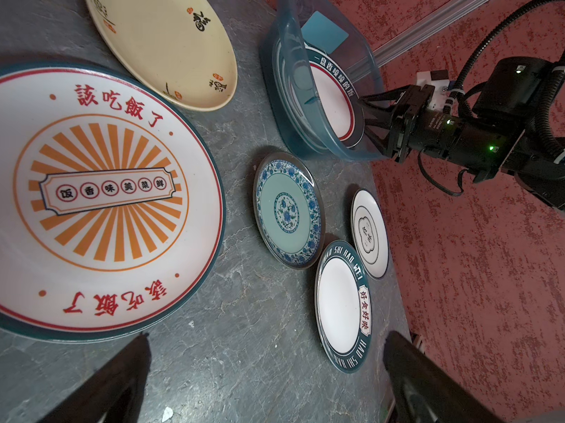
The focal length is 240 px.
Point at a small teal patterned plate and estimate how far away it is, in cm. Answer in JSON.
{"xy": [287, 199], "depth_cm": 34.2}
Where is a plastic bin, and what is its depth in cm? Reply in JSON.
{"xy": [337, 41], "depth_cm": 47.1}
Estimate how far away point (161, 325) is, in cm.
19.3
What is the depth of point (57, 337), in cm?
13.5
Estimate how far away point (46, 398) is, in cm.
14.0
